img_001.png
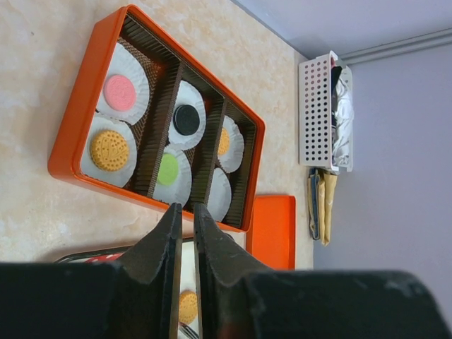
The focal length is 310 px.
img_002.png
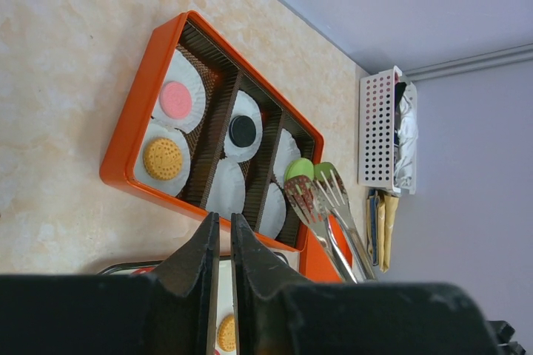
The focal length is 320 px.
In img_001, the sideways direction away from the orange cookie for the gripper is right.
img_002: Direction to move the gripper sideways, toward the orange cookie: left.
